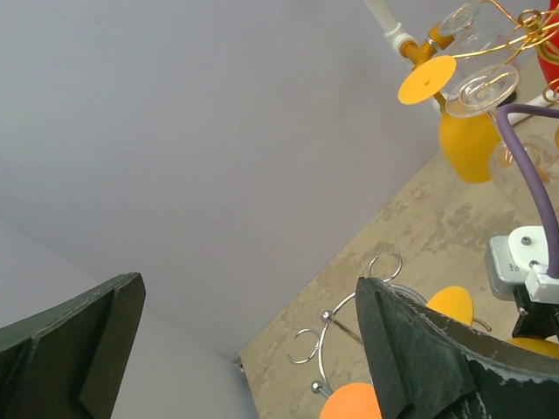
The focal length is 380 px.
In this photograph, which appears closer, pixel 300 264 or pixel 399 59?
pixel 399 59

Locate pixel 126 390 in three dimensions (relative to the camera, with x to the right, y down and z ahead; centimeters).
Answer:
(-24.4, 28.8, 58.3)

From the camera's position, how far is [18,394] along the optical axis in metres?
0.07

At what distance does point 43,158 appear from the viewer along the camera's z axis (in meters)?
0.66

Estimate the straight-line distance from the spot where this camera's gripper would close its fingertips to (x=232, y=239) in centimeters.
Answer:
67.9

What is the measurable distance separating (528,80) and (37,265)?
1.07 meters

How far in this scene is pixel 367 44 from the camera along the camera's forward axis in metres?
0.77

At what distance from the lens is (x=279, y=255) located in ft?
2.85

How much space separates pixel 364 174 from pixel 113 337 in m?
0.80

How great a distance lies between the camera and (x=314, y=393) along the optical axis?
70.2 centimetres

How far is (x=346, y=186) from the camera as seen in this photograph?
2.819ft

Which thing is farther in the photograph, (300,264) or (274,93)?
(300,264)

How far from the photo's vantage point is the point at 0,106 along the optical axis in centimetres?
61.3

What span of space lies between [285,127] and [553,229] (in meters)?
0.60

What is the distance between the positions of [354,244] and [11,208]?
70.8 cm

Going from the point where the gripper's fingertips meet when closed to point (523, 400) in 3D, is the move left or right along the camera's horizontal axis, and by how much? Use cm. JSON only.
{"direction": "right", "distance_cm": 4.7}

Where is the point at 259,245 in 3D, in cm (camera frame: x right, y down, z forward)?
(-4.5, 8.1, 84.5)

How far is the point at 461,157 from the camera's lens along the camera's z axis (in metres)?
0.51

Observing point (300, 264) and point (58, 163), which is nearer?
point (58, 163)

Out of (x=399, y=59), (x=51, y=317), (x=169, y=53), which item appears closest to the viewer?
(x=51, y=317)

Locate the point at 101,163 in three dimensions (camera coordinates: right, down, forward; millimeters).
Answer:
(-333, -86, 690)

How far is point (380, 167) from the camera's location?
0.87m

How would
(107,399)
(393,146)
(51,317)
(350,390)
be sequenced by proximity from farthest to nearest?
(393,146)
(350,390)
(107,399)
(51,317)

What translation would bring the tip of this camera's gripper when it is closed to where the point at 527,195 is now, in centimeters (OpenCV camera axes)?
(29.1, -4.2, 27.8)

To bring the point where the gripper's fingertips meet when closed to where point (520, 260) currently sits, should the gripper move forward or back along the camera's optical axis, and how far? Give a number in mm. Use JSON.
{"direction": "forward", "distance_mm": 98}

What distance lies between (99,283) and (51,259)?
0.10m

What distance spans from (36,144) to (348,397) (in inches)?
25.48
